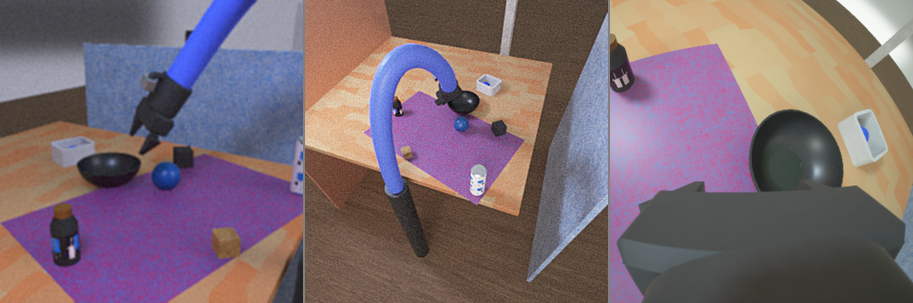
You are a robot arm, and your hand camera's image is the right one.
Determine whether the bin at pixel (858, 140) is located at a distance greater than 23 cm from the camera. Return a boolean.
true
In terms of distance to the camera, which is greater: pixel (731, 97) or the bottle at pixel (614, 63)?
pixel (731, 97)
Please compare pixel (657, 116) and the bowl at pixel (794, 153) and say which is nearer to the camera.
pixel (657, 116)
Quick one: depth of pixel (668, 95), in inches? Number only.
10.1
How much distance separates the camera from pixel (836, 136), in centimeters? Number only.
36.6
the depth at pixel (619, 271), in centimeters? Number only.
15.9
